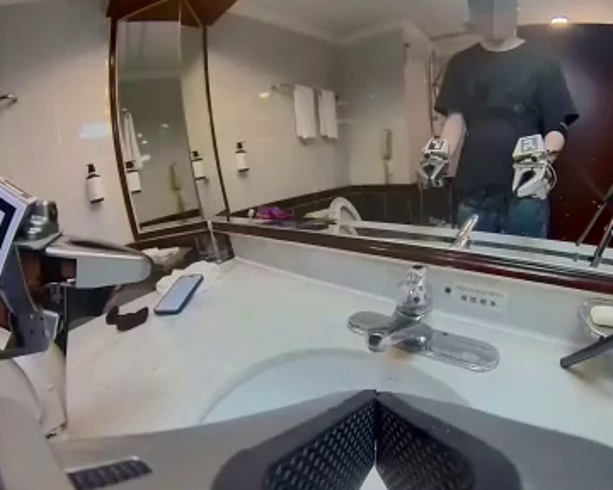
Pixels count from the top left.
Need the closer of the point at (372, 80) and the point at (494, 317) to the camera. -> point at (494, 317)
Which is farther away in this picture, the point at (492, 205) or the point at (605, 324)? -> point at (492, 205)
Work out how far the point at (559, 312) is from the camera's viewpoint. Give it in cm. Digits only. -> 26.1
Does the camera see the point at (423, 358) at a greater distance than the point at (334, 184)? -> No
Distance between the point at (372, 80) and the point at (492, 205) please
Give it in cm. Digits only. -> 148.5
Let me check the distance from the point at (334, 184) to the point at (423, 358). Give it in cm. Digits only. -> 186.6
